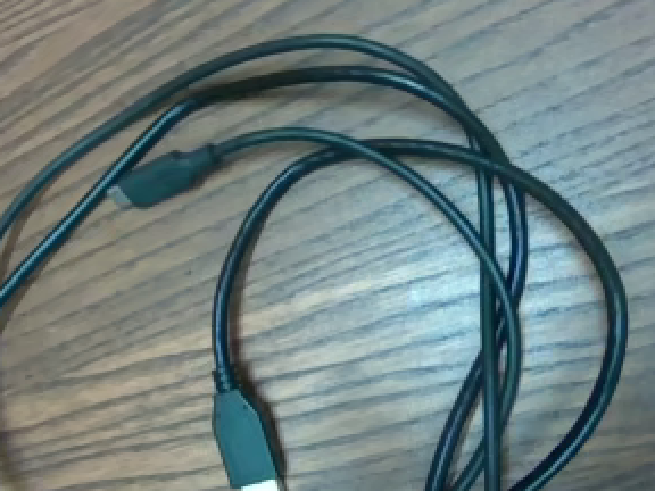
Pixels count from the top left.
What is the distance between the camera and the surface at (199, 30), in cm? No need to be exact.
25 cm

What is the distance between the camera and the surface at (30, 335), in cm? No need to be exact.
25 cm

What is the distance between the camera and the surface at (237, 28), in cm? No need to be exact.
25 cm

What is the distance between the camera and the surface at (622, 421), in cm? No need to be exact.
20 cm

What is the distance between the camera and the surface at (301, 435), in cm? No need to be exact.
22 cm

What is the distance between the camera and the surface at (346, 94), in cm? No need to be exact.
23 cm

